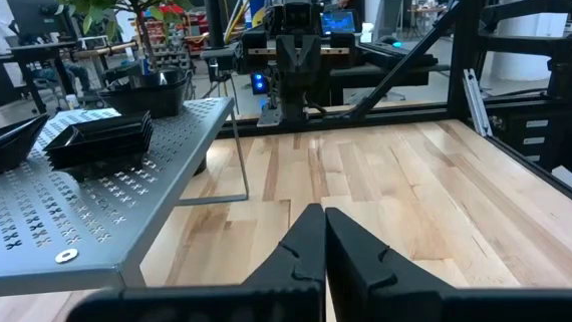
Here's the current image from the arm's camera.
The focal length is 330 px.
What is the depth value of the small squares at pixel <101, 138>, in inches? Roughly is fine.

11 in

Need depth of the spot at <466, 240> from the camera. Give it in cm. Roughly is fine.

37 cm

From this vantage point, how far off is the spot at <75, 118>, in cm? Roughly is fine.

43 cm

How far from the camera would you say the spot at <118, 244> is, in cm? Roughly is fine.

19 cm

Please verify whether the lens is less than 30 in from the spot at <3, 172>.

yes

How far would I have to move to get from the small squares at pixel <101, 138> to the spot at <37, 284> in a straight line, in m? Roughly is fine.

0.13 m

